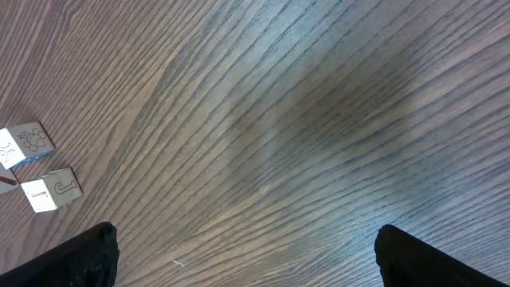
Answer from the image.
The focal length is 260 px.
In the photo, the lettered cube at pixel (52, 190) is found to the left of the gripper.
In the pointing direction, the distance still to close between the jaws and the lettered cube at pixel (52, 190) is 120 mm.
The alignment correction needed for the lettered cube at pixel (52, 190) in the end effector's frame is 183 mm left and 66 mm down.
